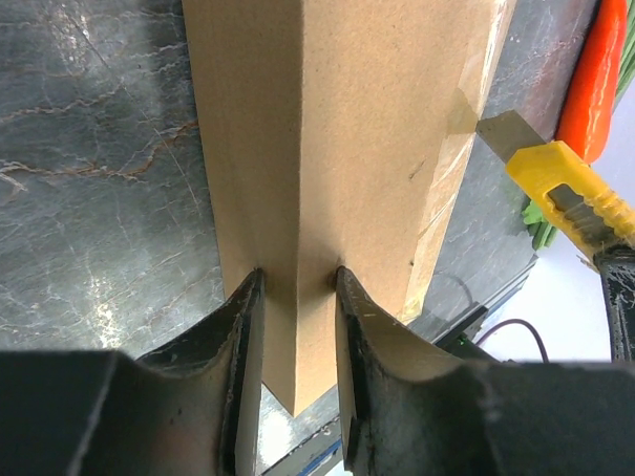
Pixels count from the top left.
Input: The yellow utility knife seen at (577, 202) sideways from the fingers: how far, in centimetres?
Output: 9.6 centimetres to the right
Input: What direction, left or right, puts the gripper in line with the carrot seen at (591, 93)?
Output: right
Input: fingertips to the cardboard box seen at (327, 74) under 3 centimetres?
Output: no
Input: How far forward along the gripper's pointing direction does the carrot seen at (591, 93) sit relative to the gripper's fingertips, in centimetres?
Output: about 23.8 centimetres
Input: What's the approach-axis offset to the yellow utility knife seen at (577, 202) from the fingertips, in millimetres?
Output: about 14 millimetres
